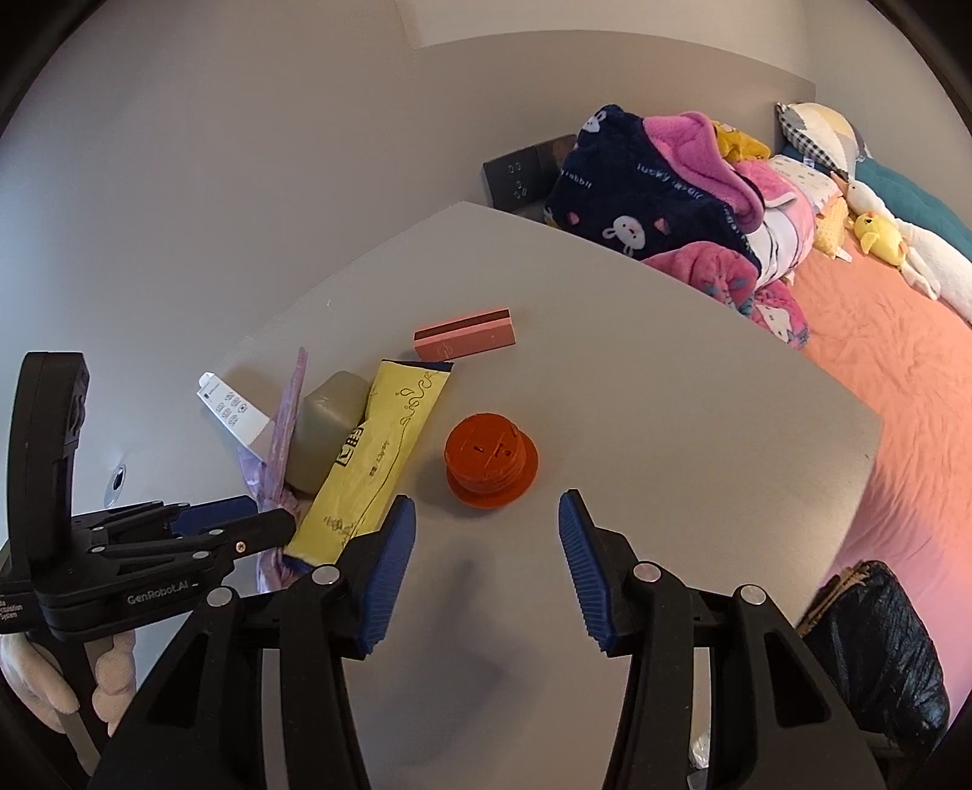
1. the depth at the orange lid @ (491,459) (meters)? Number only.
0.159
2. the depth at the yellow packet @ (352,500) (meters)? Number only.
0.171
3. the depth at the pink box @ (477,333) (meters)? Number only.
0.232
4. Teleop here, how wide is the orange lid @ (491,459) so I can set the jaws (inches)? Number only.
1.7
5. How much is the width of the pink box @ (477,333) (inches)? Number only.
1.0
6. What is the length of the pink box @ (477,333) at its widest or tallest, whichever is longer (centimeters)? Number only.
6.3
